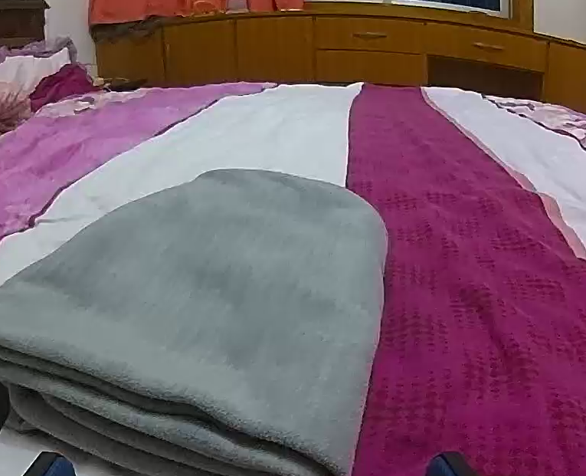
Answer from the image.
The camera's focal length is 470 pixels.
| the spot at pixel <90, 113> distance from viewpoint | 1063 mm. |
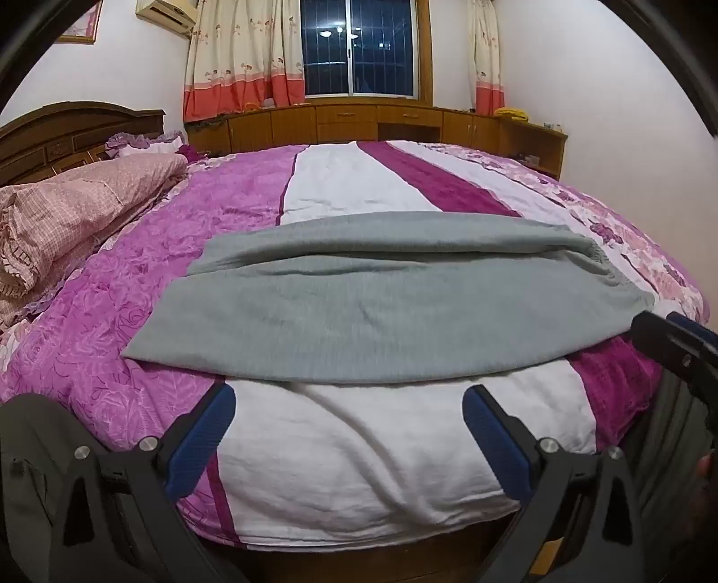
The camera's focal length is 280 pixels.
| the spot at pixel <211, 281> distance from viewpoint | 268 mm. |
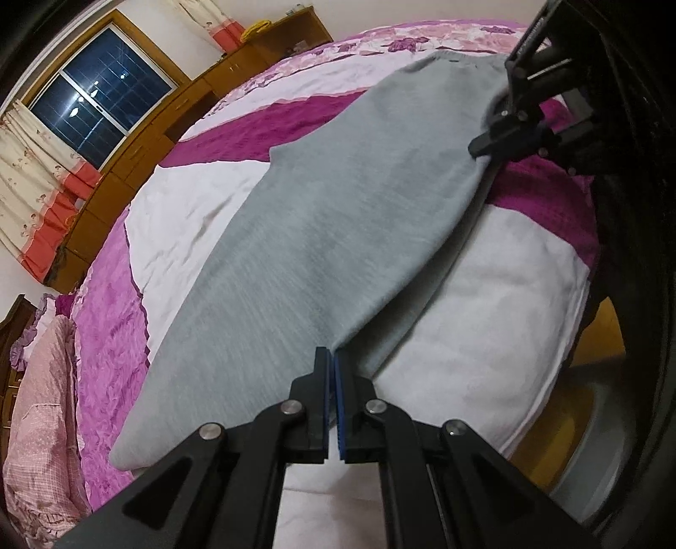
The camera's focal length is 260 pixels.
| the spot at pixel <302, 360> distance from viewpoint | 145 mm. |
